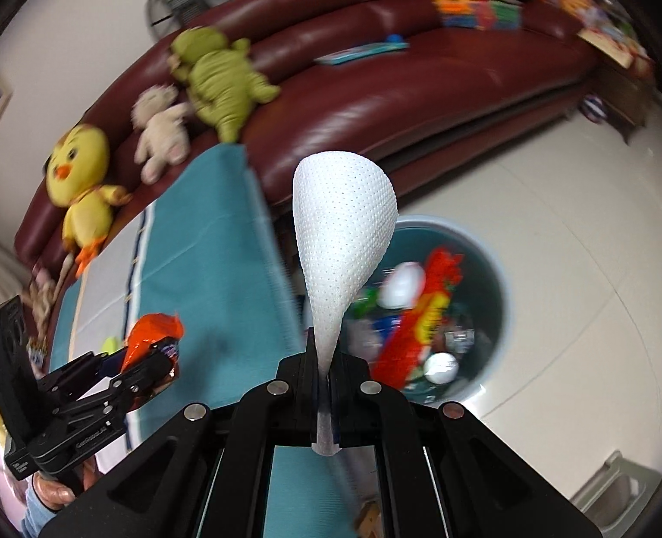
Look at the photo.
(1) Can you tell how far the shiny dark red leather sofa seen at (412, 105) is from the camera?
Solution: 50.9 cm.
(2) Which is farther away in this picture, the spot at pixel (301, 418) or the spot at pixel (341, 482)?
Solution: The spot at pixel (341, 482).
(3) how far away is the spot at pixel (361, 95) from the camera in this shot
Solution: 53.0 cm.
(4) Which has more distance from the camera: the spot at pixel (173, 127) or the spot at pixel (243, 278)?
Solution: The spot at pixel (173, 127).
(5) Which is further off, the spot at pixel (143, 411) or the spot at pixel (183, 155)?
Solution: The spot at pixel (183, 155).
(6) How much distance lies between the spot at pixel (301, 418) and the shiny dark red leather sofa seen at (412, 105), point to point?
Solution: 64.3 cm.
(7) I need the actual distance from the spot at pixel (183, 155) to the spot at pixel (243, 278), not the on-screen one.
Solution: 60.1 cm.
